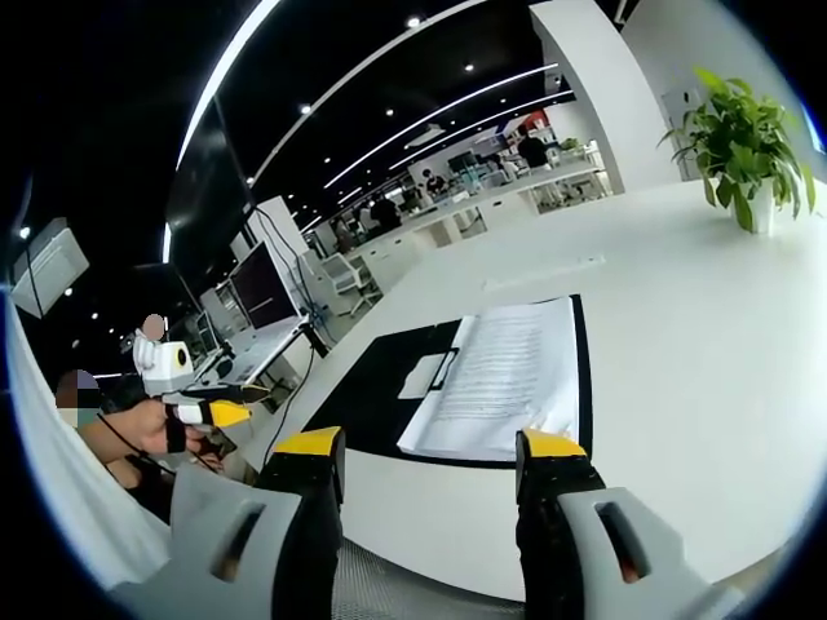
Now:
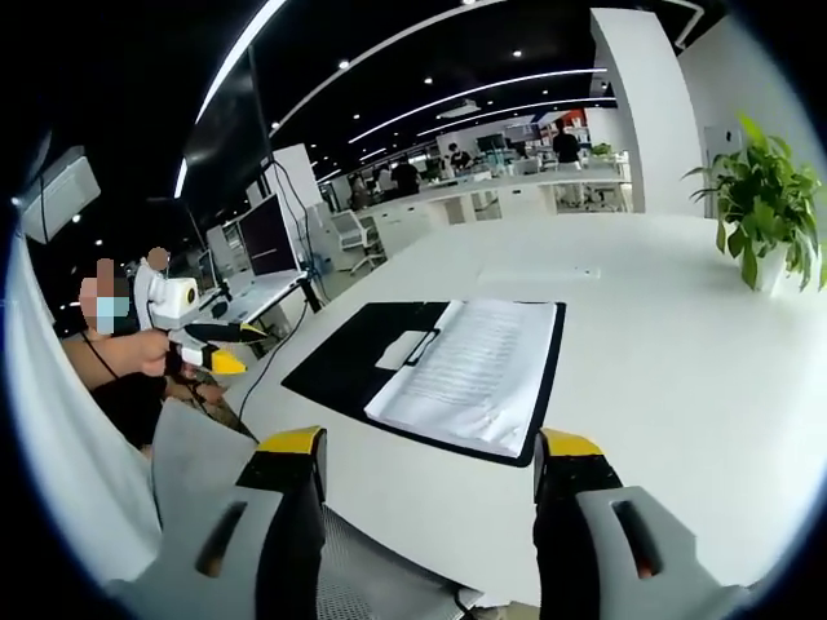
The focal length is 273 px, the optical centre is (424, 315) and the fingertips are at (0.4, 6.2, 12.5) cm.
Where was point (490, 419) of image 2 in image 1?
[538, 424]
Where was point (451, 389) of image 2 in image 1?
[487, 404]
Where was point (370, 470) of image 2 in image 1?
[415, 507]
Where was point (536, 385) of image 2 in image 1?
[574, 379]
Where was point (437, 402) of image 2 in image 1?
[475, 420]
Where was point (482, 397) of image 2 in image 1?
[522, 404]
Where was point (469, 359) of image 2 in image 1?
[497, 370]
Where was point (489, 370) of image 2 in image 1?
[521, 376]
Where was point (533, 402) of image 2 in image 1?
[576, 396]
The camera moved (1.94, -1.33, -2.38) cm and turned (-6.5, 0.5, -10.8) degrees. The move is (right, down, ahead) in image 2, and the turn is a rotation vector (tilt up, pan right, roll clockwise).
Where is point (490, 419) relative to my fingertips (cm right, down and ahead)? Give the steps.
Match in image 1: (538, 424)
Lens distortion: too large to triangulate
Depth by eye ≈ 28.3 cm
Right of the camera ≈ 7.3 cm
Down from the camera ≈ 11.5 cm
From the fingertips = (right, down, depth) - fingertips = (7.3, 11.5, 28.3) - (0.4, 6.2, 12.5) = (6.9, 5.3, 15.8) cm
Between the fingers? no
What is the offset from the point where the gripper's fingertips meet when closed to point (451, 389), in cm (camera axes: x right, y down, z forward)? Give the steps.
Match in image 1: (487, 404)
Lens distortion: too large to triangulate
Depth by eye ≈ 34.4 cm
Right of the camera ≈ 3.5 cm
Down from the camera ≈ 9.6 cm
From the fingertips = (right, down, depth) - fingertips = (3.5, 9.6, 34.4) - (0.4, 6.2, 12.5) = (3.1, 3.4, 21.9) cm
Between the fingers? no
